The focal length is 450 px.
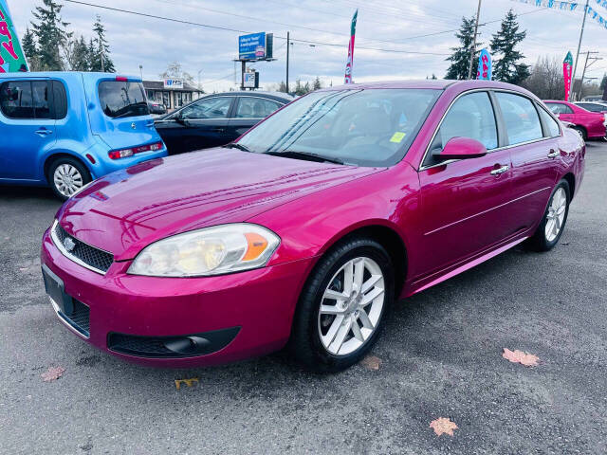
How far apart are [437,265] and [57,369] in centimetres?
229

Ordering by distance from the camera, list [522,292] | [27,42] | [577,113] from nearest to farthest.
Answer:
[522,292]
[577,113]
[27,42]

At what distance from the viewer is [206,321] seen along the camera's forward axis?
1844 mm

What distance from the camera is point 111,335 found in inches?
76.3

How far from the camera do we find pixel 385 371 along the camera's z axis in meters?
2.42

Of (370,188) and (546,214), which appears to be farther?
(546,214)

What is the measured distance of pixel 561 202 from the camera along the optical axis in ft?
14.6

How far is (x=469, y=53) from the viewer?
50125 mm

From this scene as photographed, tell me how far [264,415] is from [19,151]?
5.37 m

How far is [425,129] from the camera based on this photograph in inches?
107

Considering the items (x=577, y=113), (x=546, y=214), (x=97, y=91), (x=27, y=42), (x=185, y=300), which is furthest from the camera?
(x=27, y=42)

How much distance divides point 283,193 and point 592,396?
184 centimetres

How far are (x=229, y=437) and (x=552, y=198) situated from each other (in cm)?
367

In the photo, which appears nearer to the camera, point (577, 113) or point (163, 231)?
point (163, 231)

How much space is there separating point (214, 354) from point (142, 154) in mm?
4731

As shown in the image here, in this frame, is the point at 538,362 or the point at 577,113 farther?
the point at 577,113

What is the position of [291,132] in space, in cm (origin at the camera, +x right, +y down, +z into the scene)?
(-9, -69, 323)

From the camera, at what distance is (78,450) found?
1832 millimetres

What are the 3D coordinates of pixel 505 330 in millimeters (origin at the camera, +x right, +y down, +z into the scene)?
(1305, 666, 2889)

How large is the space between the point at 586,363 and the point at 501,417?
0.83 m

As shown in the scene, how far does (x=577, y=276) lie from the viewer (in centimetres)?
383

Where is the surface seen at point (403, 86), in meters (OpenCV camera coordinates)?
(0.71, -0.99, 3.15)

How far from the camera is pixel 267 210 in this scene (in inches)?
79.4
